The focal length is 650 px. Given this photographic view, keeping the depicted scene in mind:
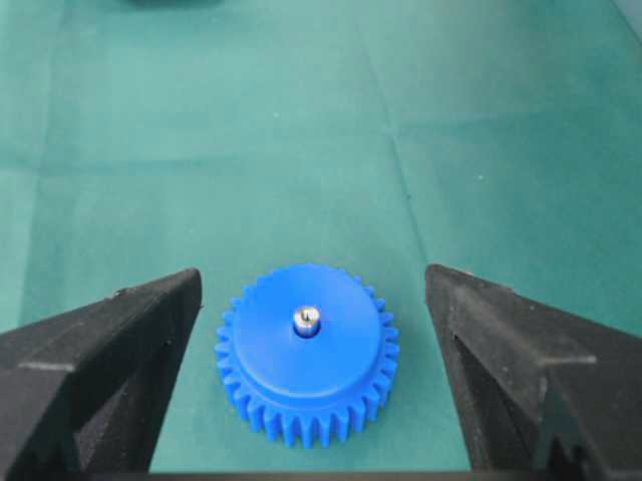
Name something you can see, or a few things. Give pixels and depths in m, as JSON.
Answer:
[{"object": "gear", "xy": [306, 356], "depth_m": 0.284}, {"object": "hub", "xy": [306, 321], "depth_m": 0.290}]

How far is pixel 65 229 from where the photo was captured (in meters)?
0.384

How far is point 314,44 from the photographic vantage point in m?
0.472

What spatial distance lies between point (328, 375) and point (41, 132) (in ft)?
0.891

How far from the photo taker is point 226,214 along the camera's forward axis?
0.389 m

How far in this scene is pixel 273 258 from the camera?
1.219 feet

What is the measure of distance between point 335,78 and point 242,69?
6.6 centimetres

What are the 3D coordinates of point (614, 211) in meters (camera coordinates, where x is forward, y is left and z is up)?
(0.384, -0.175, 0.023)

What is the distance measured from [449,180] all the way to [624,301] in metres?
0.120

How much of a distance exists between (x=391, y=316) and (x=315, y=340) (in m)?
0.042

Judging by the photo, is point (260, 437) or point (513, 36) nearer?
point (260, 437)

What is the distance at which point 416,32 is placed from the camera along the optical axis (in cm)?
47.7

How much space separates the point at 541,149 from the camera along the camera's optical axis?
0.412 meters

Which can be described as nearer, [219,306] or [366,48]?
[219,306]

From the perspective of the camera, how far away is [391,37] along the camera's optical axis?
47.4 centimetres

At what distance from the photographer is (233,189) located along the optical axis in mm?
400

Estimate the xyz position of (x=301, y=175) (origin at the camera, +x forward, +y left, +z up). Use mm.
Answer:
(405, 10, 46)
